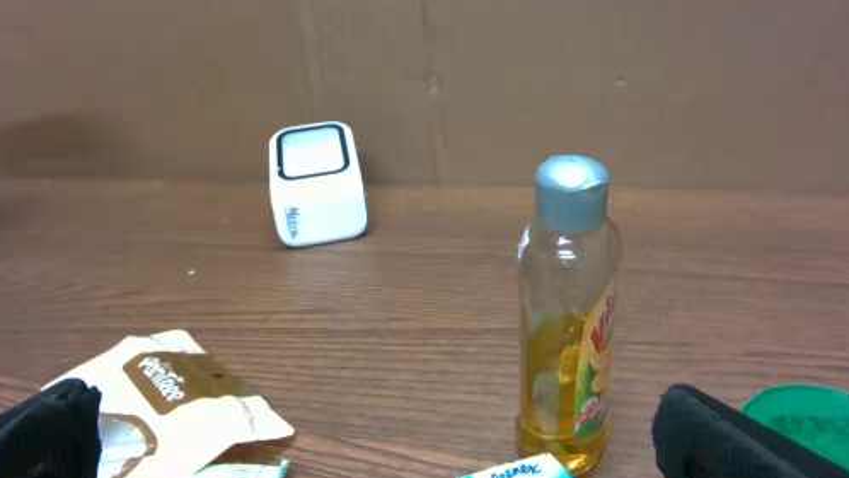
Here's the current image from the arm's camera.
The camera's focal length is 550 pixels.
Query: Left/right offset of the tan packet located at [181, 412] with respect to the end effector? A rough figure will do. Reply in plain English.
Result: Looks like 0.12 m left.
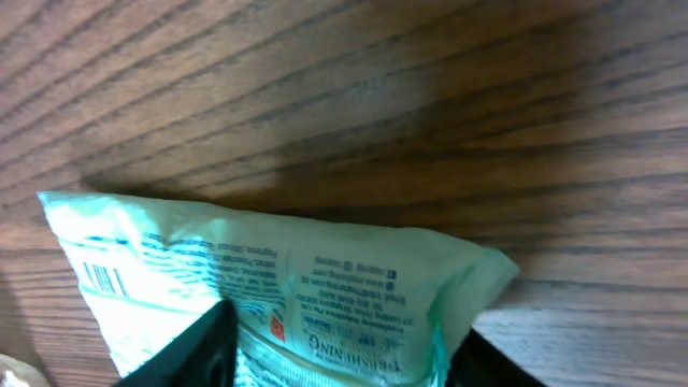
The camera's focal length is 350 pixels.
Query: Left/right offset of the barcode located at [101, 274] with respect to the end effector? A rough figure will do. Reply in plain English.
Result: Looks like 0.08 m left.
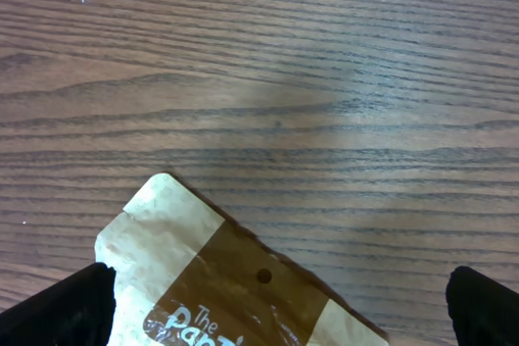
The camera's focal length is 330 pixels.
Query: Left/right offset of the tan packet located at [208, 293] with respect to the end effector? A rough figure will do. Reply in plain English.
Result: Looks like 0.04 m left.
